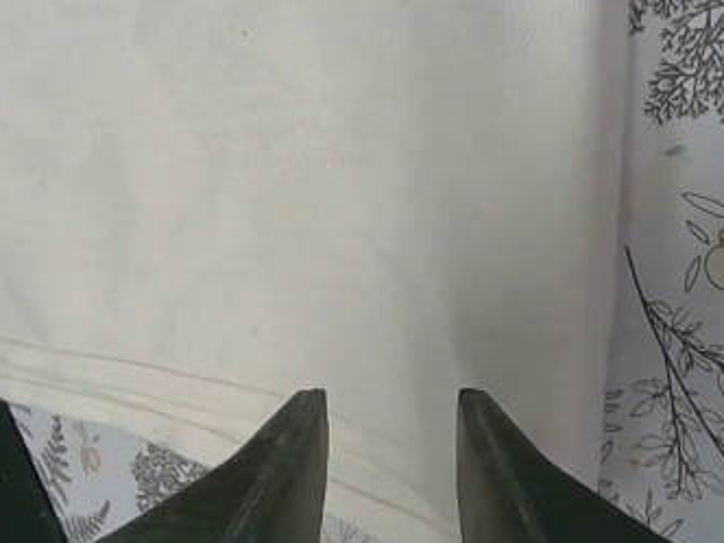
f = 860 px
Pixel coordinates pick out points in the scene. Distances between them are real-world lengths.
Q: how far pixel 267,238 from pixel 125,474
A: Best guess: 11.3 centimetres.
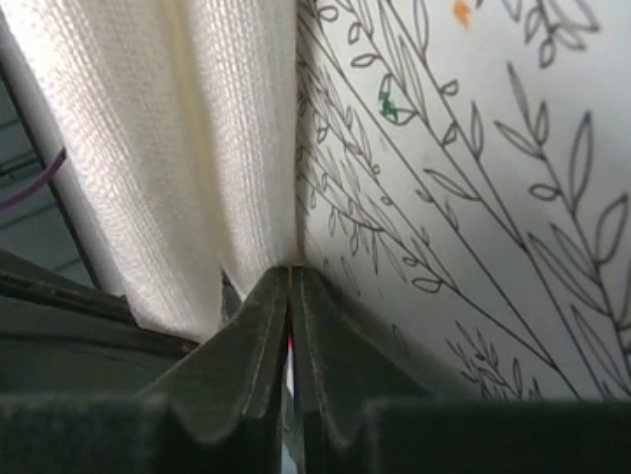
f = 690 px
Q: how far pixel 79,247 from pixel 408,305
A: Best guess: 245.0 centimetres.
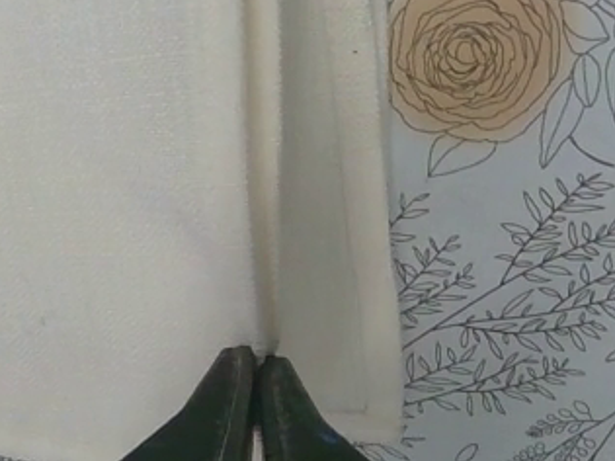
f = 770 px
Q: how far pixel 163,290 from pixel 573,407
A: Best guess: 10.9 centimetres.
